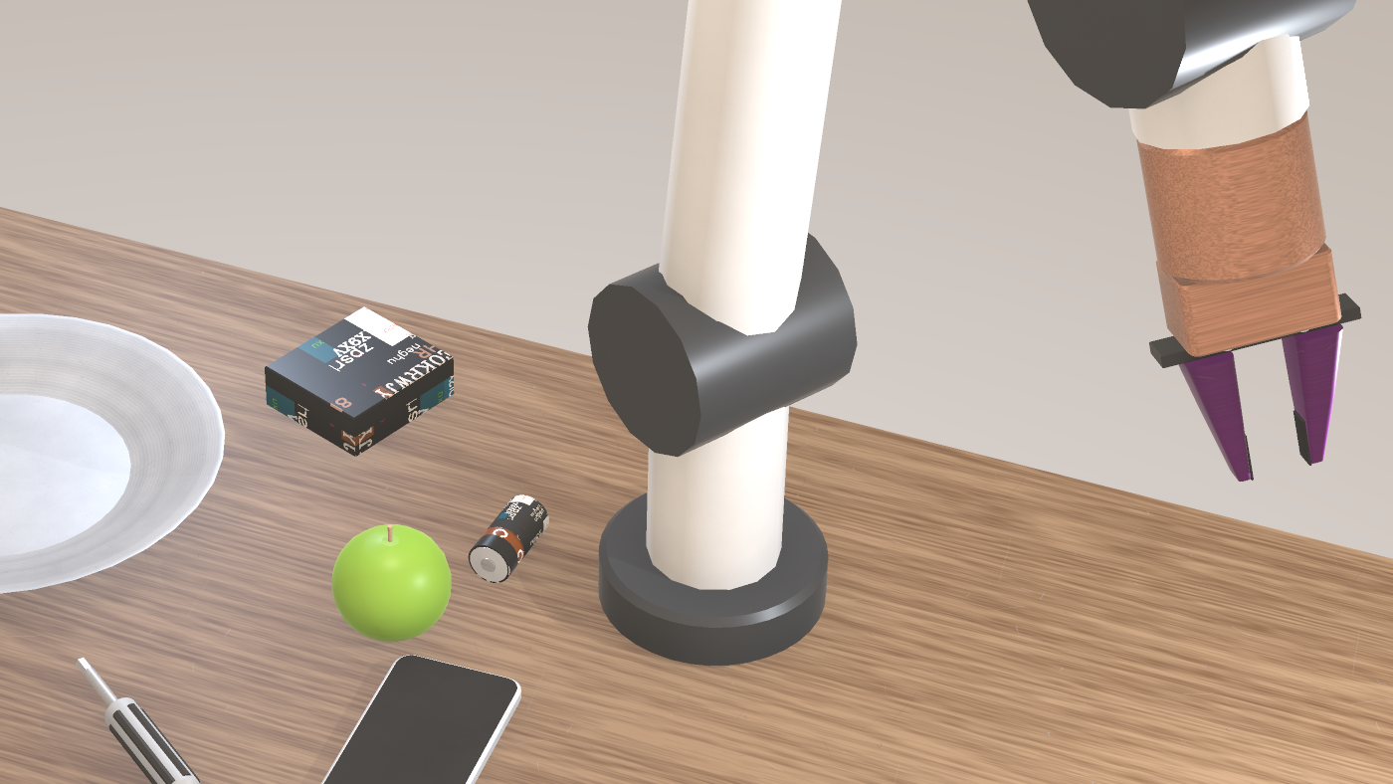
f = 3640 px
Let me know the depth of the box near column 359, row 381. (Unit: cm) -> 213
Give the depth of pixel column 1062, row 469 relative to the camera. (Unit: cm) -> 350
Estimate depth: the battery near column 508, row 538. (Unit: cm) -> 203
How much further from the camera does pixel column 818, row 405 appear to be than pixel column 375, row 726? (Unit: cm) -> 164
How far is pixel column 96, row 73 from where the picture was taken? (Unit: cm) -> 401
State how much farther from the camera pixel column 414, row 204 is than the screwdriver near column 139, row 735. (Unit: cm) -> 192
